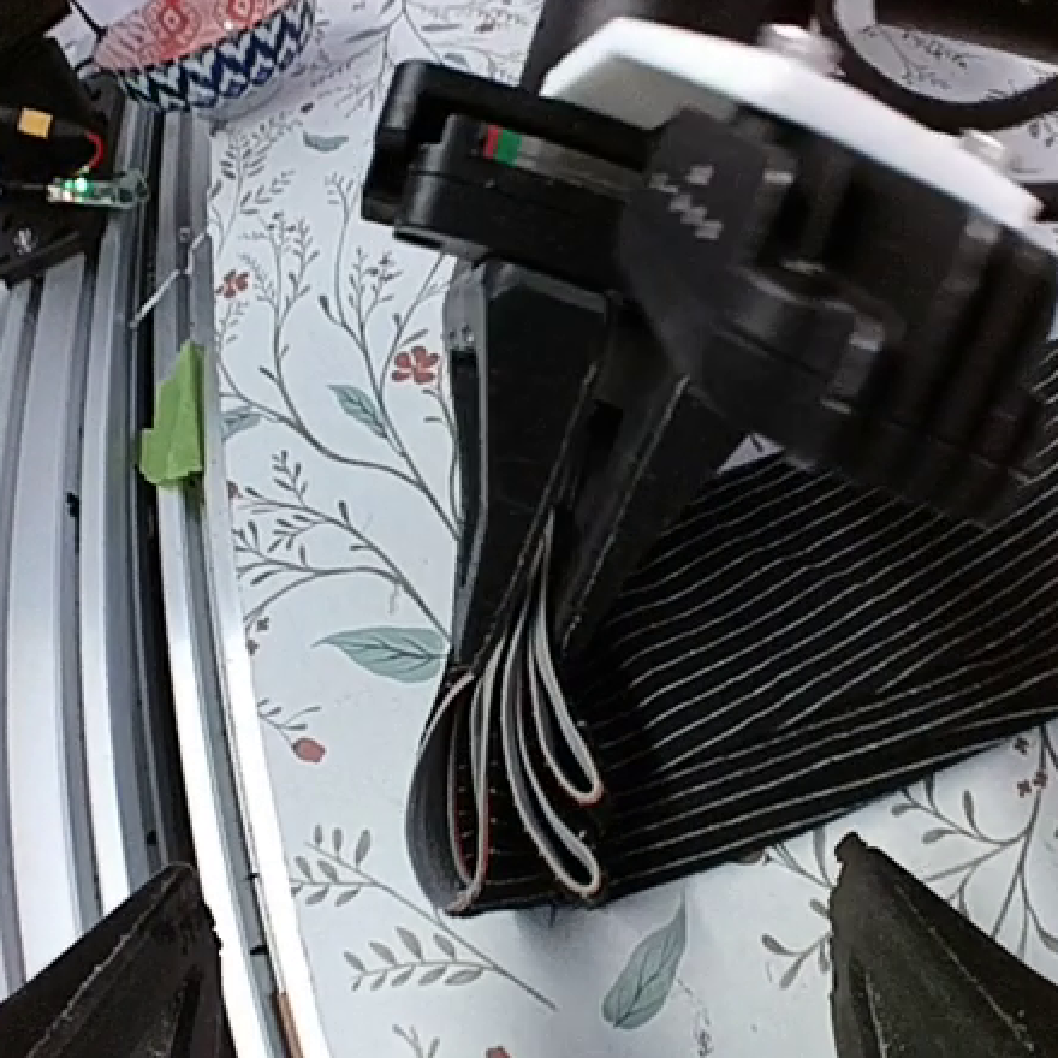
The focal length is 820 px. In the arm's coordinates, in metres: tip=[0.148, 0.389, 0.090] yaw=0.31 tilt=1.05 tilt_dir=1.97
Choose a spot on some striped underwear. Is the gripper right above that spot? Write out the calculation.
Striped underwear: at (821, 640)
Spot straight below the gripper: (583, 939)
Gap right in the image ≈ 0.059 m
Gap up in the image ≈ 0.060 m
Image right, in the arm's axes = (cos(yaw), sin(yaw)) = (cos(0.31), sin(0.31)) = (0.952, 0.305)
Image up, in the arm's axes = (-sin(yaw), cos(yaw)) = (-0.305, 0.952)
Move = gap right × image right + gap up × image up = 0.059 × (0.952, 0.305) + 0.060 × (-0.305, 0.952) = (0.038, 0.075) m
Target = tip + move = (0.148, 0.389) + (0.038, 0.075) = (0.186, 0.464) m
Length of the move = √(0.038² + 0.075²) = 0.084 m
Lined up (within 0.02 m)? 0.084 ≥ 0.02, so no
